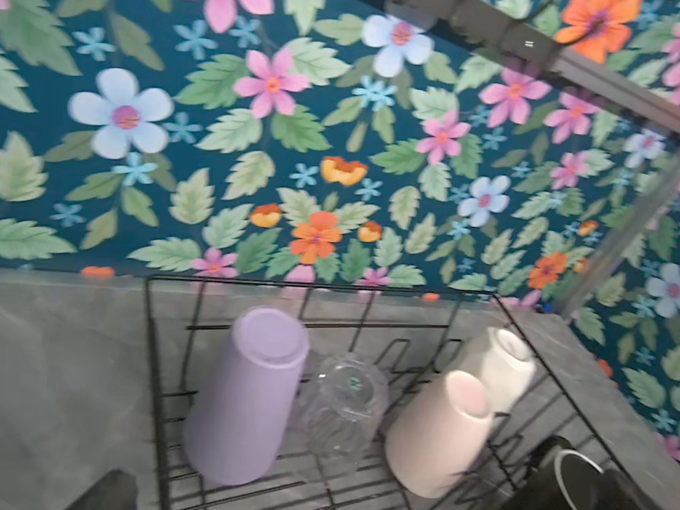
Would the lilac tumbler have to move rightward in the picture to reach its centre?
yes
Would rotating the camera to the left push the lilac tumbler further from the centre of view?
no
